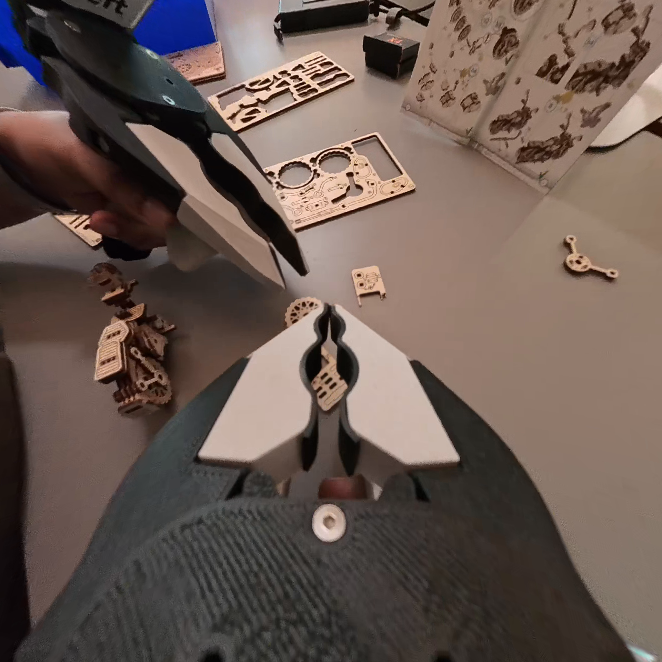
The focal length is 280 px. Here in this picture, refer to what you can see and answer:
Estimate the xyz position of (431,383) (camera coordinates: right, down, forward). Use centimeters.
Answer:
(3.1, 1.6, 8.5)

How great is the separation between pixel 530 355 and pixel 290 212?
22.2 centimetres

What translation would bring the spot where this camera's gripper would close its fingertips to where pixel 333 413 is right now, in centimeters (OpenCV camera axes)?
(0.1, 6.8, 2.7)

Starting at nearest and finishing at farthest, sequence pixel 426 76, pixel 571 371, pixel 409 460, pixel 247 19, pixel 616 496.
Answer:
pixel 409 460 → pixel 616 496 → pixel 571 371 → pixel 426 76 → pixel 247 19

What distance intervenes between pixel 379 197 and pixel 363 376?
0.215 m

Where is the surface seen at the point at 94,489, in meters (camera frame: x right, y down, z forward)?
(-0.148, 0.099, 0.174)

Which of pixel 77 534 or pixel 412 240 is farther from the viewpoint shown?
pixel 412 240

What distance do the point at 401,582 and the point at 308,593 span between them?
0.047 ft

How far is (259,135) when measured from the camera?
31.3cm

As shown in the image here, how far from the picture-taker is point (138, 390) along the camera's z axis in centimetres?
15.9

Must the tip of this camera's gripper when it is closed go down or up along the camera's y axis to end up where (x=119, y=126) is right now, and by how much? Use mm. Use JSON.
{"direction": "up", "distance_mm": 76}

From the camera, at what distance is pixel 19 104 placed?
394 millimetres

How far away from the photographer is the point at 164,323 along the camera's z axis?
209 mm

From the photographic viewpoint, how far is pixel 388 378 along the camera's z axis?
0.087 m

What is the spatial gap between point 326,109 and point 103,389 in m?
0.360

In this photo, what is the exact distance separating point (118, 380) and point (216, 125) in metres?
0.168

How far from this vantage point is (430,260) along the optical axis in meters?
0.222

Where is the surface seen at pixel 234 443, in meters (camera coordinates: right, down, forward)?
(-0.024, 0.027, 0.068)

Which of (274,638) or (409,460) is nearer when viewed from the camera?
(274,638)

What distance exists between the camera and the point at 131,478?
60mm

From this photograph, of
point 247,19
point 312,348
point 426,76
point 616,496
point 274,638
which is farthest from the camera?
point 247,19

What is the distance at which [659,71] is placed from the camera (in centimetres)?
28.7

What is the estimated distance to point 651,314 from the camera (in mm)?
187

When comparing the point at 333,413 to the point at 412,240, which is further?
the point at 412,240

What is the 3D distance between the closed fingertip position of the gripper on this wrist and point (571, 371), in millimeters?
160

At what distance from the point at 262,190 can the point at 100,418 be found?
190mm

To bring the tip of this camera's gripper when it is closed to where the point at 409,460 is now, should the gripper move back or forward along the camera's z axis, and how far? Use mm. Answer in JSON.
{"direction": "back", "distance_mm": 88}
